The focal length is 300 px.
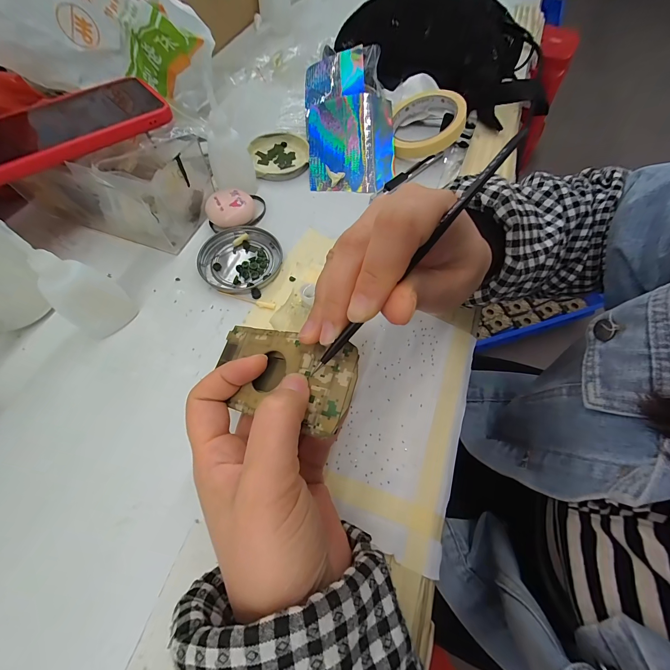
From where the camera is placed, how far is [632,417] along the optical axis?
0.20m

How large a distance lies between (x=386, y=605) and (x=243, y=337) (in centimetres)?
14.8

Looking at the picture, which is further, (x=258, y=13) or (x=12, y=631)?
(x=258, y=13)

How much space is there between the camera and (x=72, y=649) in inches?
6.92

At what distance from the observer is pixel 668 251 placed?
0.21 meters

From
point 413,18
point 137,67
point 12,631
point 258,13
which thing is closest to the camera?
point 12,631

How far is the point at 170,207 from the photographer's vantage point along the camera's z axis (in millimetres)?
285

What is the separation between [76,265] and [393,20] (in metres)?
0.57

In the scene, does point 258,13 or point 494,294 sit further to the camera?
point 258,13

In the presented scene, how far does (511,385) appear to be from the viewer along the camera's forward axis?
16.62 inches

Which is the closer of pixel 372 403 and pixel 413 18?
pixel 372 403

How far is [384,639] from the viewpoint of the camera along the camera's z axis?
11.5 cm

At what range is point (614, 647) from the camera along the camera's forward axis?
0.534ft

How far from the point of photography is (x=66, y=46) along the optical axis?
11.48 inches

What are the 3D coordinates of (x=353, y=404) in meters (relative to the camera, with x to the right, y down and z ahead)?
(0.014, 0.055, 0.241)

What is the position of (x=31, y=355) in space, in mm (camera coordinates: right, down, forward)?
(-256, 17, 256)

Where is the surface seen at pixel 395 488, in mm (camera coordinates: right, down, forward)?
(42, 108, 213)

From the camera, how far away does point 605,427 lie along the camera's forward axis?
0.692 ft

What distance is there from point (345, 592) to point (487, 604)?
0.32 metres

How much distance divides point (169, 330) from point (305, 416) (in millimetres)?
185

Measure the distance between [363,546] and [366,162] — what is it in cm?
37.4

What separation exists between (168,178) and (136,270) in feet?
0.30

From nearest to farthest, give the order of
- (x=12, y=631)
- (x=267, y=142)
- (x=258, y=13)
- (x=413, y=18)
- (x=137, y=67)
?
(x=12, y=631) → (x=137, y=67) → (x=267, y=142) → (x=413, y=18) → (x=258, y=13)
